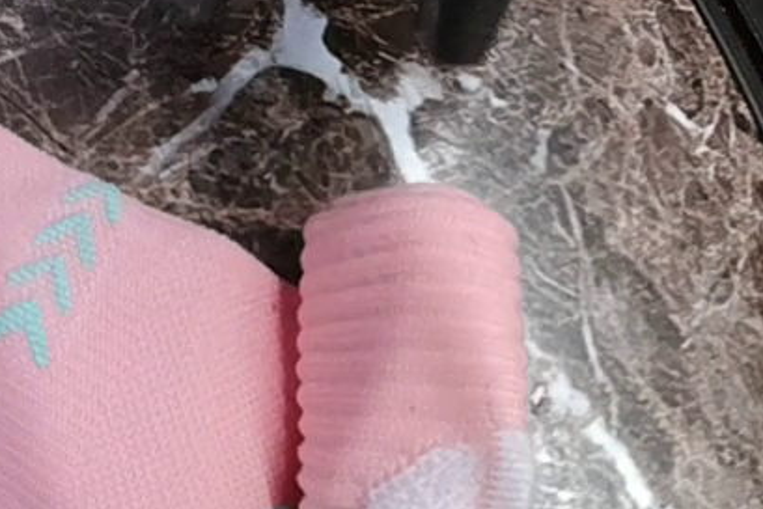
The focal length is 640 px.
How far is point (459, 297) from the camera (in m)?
0.089
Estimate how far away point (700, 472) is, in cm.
12.8
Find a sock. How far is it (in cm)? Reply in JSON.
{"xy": [415, 478], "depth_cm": 7.8}
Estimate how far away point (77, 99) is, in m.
0.118
